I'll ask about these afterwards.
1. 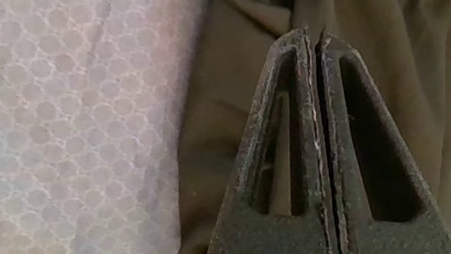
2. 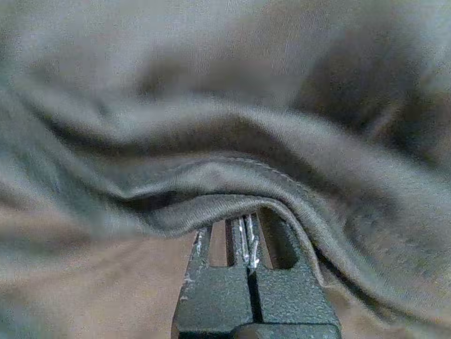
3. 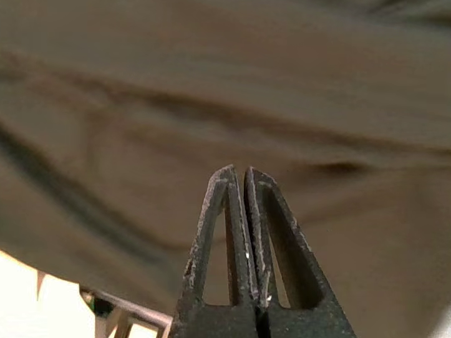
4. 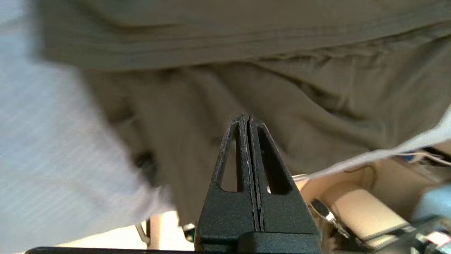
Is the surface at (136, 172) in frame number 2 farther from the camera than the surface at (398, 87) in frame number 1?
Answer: nope
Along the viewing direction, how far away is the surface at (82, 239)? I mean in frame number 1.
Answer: 0.220m
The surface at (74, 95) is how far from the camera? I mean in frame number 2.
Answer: 0.119m
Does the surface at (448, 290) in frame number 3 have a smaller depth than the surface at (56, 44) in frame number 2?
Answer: nope
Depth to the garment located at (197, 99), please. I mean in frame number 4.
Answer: 0.201m
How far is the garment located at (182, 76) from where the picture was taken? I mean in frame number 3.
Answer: 0.199m
